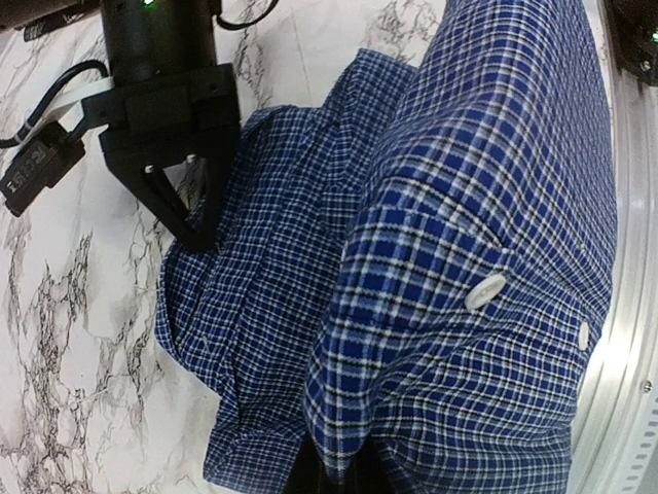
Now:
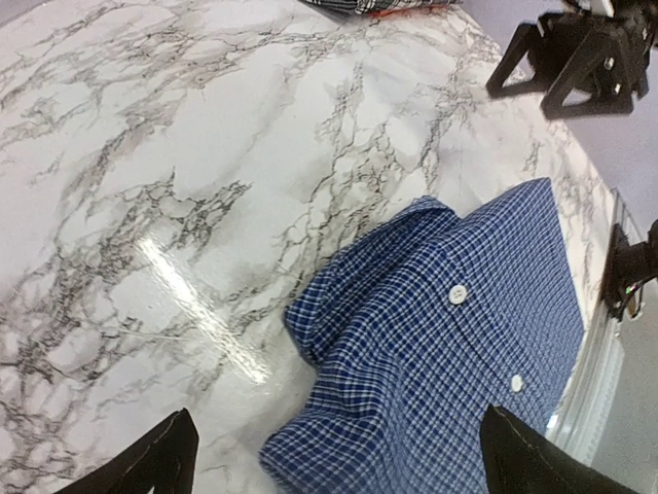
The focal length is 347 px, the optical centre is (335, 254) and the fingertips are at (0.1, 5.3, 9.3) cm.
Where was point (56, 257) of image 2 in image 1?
[27, 374]
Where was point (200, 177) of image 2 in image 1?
[61, 254]
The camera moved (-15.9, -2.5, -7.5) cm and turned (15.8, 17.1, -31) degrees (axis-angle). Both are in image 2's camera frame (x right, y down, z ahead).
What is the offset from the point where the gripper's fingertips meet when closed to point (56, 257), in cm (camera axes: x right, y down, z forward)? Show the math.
In image 1: (27, 374)
Lens distortion: too large to triangulate
Depth ≈ 17.5 cm
Right of the camera ≈ -18.1 cm
Down from the camera ≈ 0.2 cm
Offset = (right, down, depth) − fingertips = (-18.1, 0.2, 17.5) − (0.1, 5.3, 9.3) = (-18.2, -5.1, 8.2) cm
Would the fingertips close on that exact spot? no
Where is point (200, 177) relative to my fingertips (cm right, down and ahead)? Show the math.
In image 1: (61, 254)
Lens distortion: too large to triangulate
Depth ≈ 23.1 cm
Right of the camera ≈ -9.6 cm
Down from the camera ≈ -5.4 cm
Offset = (right, down, depth) − fingertips = (-9.6, -5.4, 23.1) − (0.1, 5.3, 9.3) = (-9.7, -10.7, 13.8) cm
Would the fingertips close on that exact spot? no
